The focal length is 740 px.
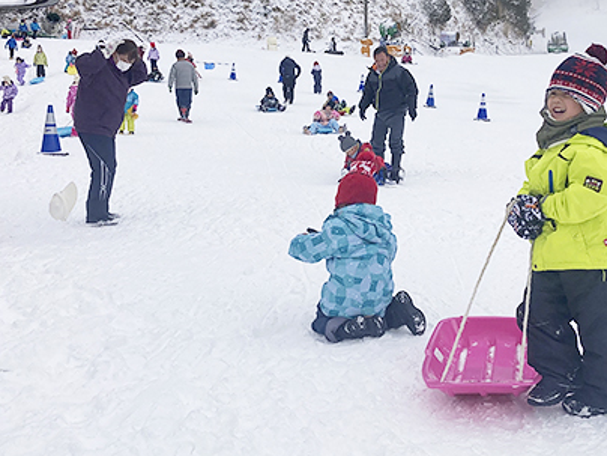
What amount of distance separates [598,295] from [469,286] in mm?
2484

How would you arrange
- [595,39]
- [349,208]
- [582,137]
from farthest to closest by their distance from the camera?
[595,39]
[349,208]
[582,137]

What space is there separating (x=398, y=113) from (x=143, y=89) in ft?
50.8

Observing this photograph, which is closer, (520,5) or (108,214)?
(108,214)

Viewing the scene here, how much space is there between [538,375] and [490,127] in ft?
47.0

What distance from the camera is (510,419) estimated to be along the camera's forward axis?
345cm

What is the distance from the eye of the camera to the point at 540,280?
339 cm

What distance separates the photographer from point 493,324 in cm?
409

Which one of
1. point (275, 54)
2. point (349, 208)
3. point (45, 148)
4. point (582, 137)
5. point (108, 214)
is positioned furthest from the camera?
point (275, 54)

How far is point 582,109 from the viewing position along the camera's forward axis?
3192 millimetres

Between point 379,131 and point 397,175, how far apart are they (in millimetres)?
693

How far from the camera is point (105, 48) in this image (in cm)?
803

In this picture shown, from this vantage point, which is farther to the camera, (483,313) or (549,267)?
(483,313)

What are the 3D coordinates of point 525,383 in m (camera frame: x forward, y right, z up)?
(3.43, 1.04, -0.73)

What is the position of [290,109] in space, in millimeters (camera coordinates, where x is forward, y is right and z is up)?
(20284, -339, 3273)

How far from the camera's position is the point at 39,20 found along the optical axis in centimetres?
4642

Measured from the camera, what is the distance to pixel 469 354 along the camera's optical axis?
4030 millimetres

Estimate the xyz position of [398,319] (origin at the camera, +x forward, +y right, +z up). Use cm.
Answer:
(470, 61, -58)

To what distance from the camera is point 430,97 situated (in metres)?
20.7

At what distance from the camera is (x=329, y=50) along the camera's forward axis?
138ft

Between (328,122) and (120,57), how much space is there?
8.15 m

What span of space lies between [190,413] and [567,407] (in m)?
1.80

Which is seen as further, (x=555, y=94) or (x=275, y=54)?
(x=275, y=54)
